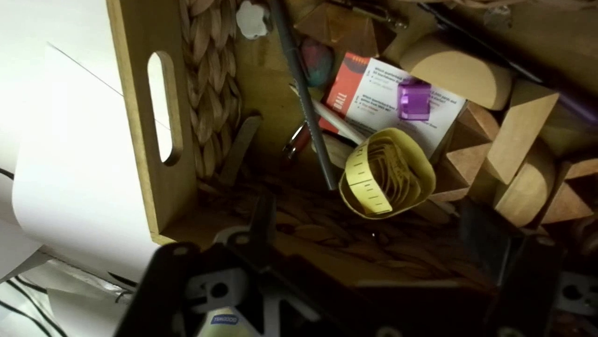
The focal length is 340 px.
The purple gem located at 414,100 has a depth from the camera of 23.2 cm.
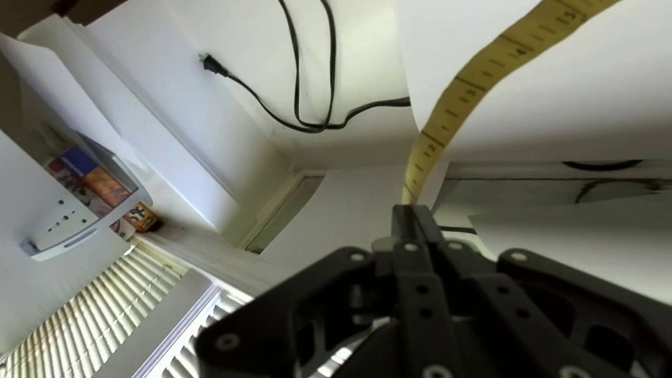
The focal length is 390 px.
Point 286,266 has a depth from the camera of 58.1 cm.
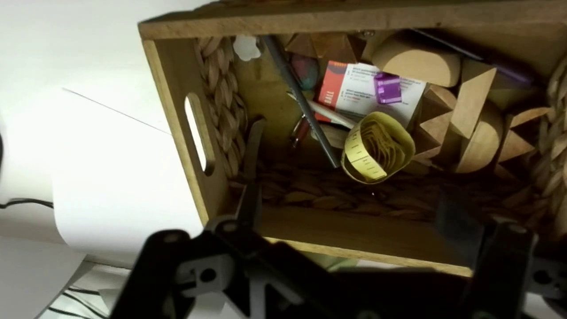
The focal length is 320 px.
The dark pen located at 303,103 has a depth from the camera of 30.1 cm.
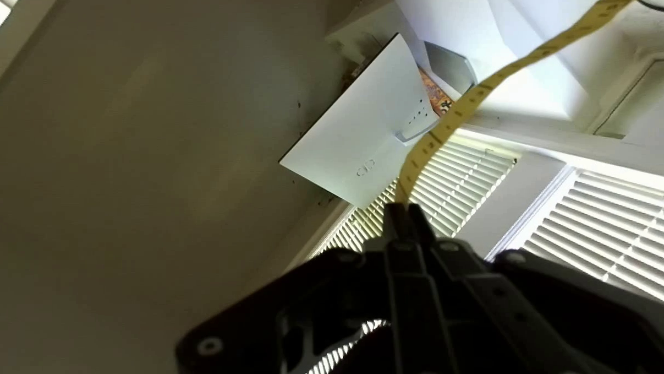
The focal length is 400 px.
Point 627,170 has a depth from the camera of 68.4 cm.
